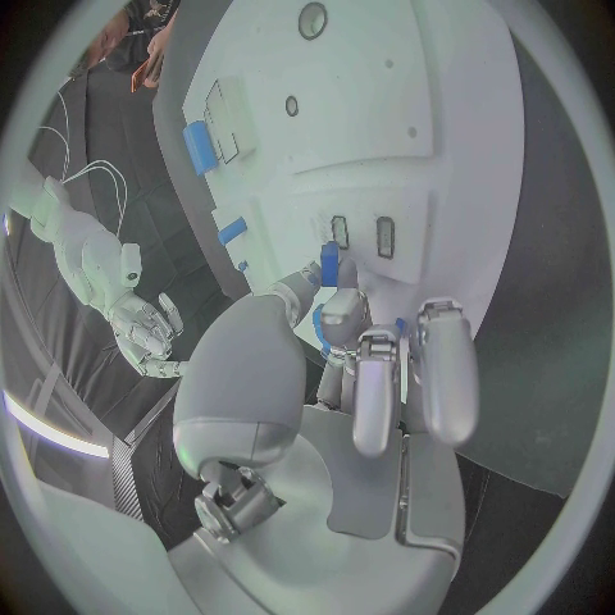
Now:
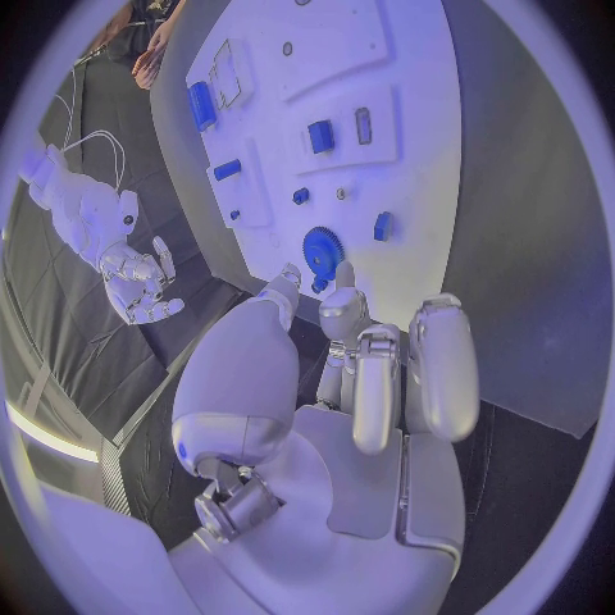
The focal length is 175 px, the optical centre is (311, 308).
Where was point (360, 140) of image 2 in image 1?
[380, 251]
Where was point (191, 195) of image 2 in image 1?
[198, 222]
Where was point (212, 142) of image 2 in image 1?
[215, 186]
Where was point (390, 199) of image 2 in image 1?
[405, 310]
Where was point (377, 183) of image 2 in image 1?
[393, 293]
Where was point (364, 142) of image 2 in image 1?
[384, 256]
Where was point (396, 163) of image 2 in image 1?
[417, 282]
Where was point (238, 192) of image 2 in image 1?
[245, 247]
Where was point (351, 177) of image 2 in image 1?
[366, 277]
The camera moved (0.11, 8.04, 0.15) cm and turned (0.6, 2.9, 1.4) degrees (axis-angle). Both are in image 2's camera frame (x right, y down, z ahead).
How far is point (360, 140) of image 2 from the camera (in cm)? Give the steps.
In image 1: (380, 251)
Lens distortion: too large to triangulate
Depth by eye ≈ 11.7 cm
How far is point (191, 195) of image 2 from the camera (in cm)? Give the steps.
In image 1: (198, 222)
Lens distortion: too large to triangulate
Depth by eye ≈ 40.1 cm
